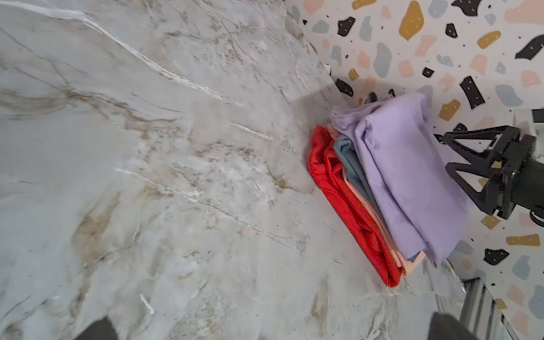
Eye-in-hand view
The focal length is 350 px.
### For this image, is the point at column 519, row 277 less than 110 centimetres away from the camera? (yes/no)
yes

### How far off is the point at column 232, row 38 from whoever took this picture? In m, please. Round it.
0.52

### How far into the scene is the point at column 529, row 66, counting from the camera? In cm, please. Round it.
54

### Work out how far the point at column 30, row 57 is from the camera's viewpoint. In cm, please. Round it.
32

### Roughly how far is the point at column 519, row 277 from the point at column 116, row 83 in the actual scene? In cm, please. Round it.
72

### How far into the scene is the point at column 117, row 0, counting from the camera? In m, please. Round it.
0.41

